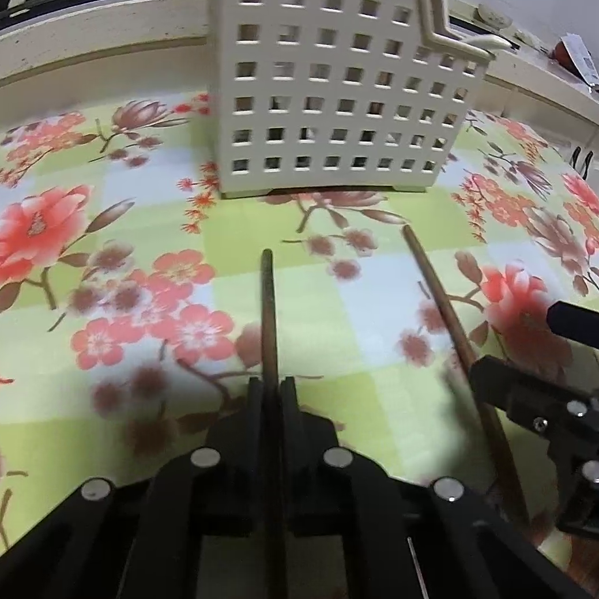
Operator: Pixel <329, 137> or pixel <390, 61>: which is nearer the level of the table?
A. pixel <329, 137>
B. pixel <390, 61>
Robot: A. pixel <329, 137>
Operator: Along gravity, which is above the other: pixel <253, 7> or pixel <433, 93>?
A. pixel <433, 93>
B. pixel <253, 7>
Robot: B. pixel <253, 7>
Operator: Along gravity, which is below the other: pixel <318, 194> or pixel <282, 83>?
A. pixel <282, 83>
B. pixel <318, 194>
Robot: B. pixel <318, 194>
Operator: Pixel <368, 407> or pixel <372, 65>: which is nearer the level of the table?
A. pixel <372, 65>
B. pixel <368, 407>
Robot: B. pixel <368, 407>
